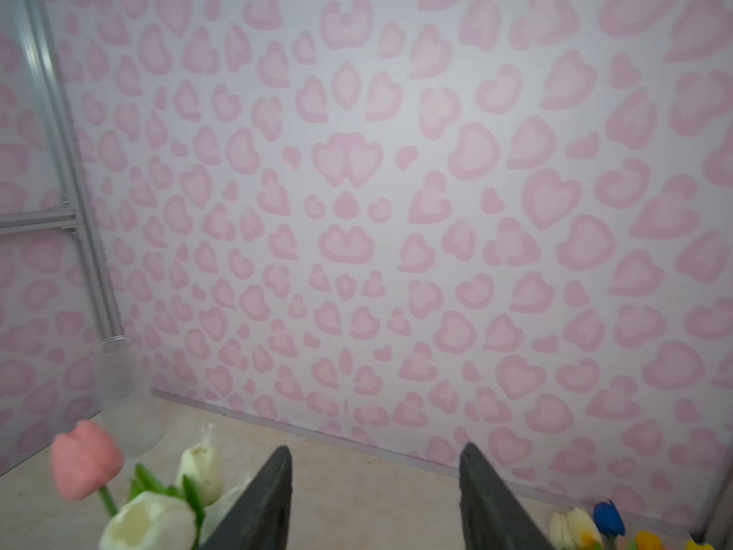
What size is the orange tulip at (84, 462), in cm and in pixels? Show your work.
Actual size ≈ 4.3 cm
Edge pixels: (66, 433), (101, 488)
Size in the image = sqrt((101 - 66)^2 + (488 - 433)^2) = 65 px
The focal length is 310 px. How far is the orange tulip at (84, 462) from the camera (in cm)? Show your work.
Distance from the camera = focal length * actual size / size in the image = 310 * 4.3 / 65 = 20.5 cm
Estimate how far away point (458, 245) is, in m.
0.485
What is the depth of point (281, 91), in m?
0.504
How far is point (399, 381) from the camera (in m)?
0.580
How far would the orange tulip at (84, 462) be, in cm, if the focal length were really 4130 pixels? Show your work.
Distance from the camera = focal length * actual size / size in the image = 4130 * 4.3 / 65 = 273.2 cm
